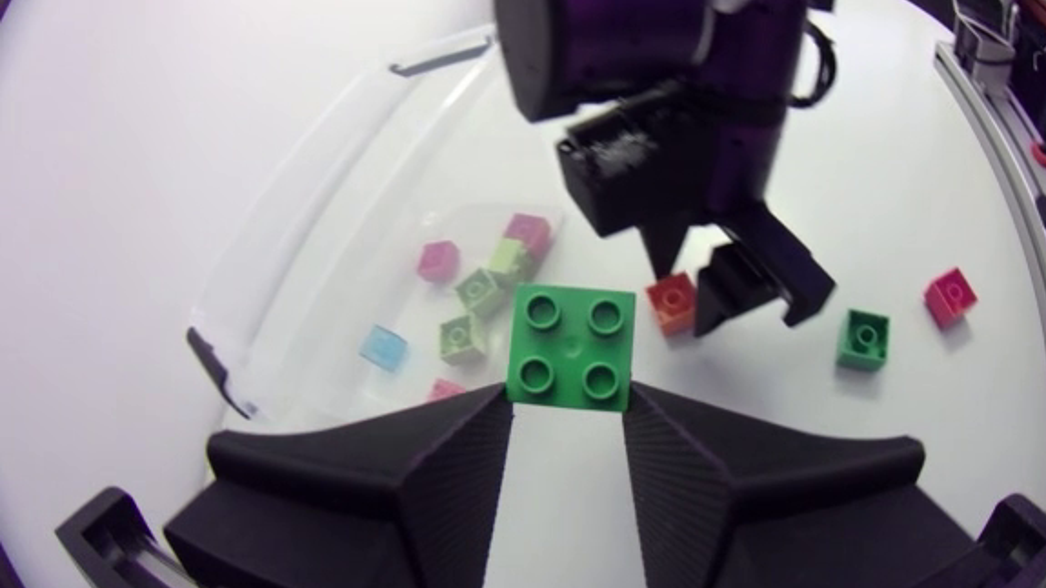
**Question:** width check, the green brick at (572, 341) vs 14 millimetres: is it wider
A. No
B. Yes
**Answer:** B. Yes

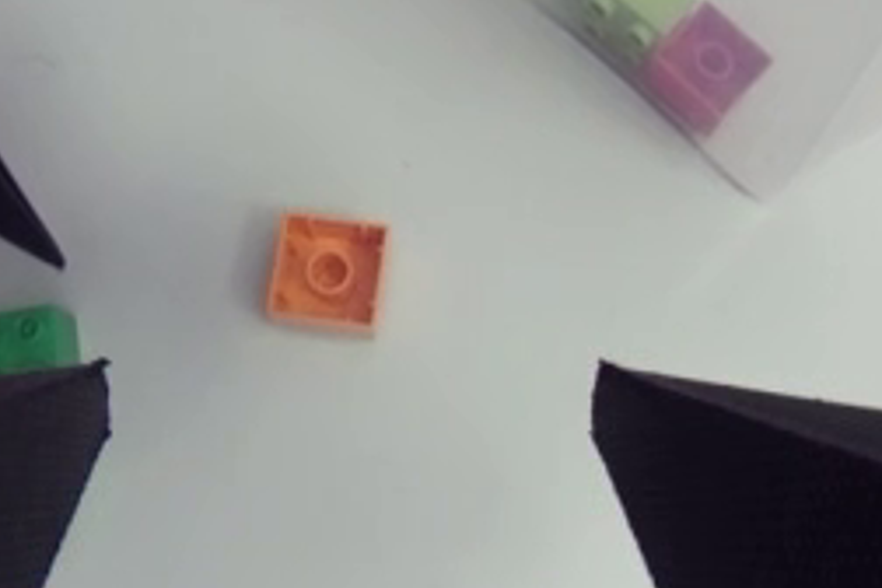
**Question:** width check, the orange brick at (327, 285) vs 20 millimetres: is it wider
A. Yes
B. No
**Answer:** A. Yes

